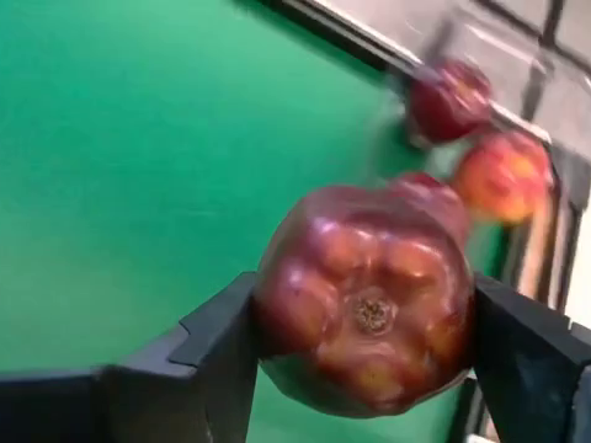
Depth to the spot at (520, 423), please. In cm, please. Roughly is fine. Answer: 7
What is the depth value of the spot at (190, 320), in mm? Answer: 76
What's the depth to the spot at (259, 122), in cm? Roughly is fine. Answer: 35
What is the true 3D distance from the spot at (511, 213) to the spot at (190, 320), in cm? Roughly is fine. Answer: 29
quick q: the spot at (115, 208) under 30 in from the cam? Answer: Yes.
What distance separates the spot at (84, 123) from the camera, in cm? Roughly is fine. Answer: 32
